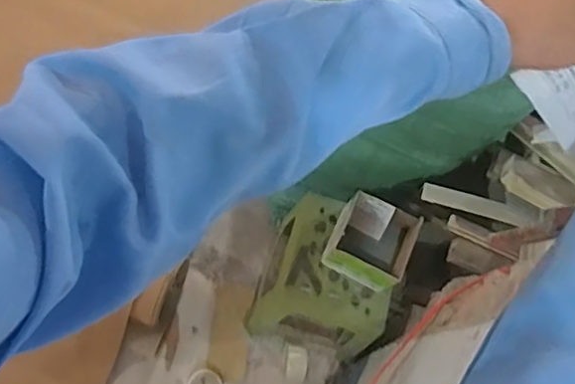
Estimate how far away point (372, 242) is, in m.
1.135
